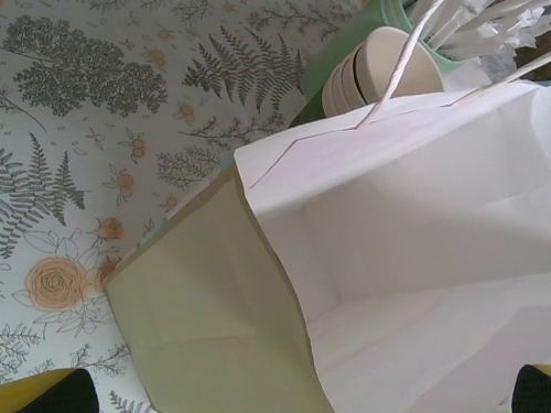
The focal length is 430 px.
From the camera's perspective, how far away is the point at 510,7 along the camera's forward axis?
332 millimetres

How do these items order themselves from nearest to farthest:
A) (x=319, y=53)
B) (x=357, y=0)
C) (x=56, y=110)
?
(x=56, y=110), (x=319, y=53), (x=357, y=0)

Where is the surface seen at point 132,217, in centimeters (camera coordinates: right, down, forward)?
(-12.0, 1.0, 36.9)

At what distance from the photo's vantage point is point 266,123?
1.517ft

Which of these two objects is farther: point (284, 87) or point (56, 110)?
point (284, 87)

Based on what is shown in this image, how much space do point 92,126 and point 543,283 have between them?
36.3cm

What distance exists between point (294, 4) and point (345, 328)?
0.395m

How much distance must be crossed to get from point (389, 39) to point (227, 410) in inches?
11.95

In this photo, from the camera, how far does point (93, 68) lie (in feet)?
1.278

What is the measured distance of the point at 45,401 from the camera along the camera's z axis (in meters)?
0.078

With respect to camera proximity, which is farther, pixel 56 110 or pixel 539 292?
pixel 56 110

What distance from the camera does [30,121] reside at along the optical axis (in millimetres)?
353

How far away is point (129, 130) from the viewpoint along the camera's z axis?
39.0 centimetres

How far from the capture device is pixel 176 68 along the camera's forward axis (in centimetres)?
43.0

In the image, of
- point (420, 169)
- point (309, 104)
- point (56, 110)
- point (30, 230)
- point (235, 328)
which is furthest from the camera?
point (309, 104)

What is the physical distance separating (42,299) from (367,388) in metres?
0.243

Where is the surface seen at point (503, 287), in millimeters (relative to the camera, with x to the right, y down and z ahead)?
(152, 55, 277)

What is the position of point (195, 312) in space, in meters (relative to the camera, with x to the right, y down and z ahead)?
(-0.036, 0.047, 0.191)

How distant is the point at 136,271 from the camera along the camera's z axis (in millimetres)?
248

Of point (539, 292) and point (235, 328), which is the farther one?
point (539, 292)

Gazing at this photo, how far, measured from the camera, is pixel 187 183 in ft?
1.318

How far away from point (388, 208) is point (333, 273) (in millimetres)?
114
